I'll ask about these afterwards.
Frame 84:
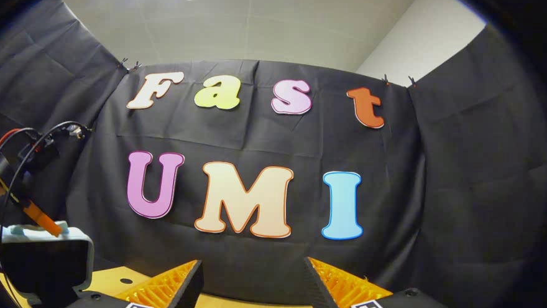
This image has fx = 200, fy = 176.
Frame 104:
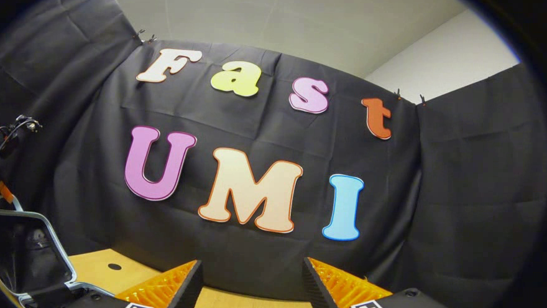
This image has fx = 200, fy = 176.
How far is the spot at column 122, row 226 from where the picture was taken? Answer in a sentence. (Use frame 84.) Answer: It's 62.9cm away.
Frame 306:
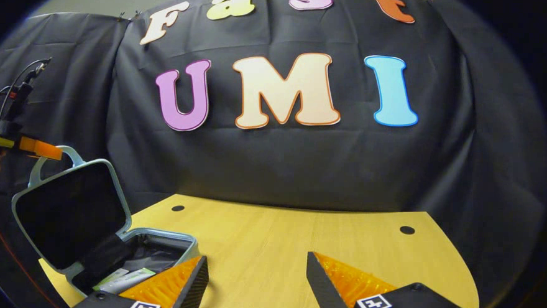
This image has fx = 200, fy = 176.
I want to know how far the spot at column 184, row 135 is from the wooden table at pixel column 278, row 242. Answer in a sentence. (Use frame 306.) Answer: It's about 59.1cm.
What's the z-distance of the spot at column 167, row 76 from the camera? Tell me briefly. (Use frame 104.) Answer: Estimated at 85.9cm.
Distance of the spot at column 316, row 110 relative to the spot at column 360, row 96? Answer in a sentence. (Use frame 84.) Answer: I get 31.6cm.
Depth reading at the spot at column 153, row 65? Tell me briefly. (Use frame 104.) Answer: About 87.3cm.
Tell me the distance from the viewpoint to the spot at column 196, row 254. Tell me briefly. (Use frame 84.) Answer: Close to 62.3cm.
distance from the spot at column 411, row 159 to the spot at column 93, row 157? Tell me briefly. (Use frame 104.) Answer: roughly 164.7cm
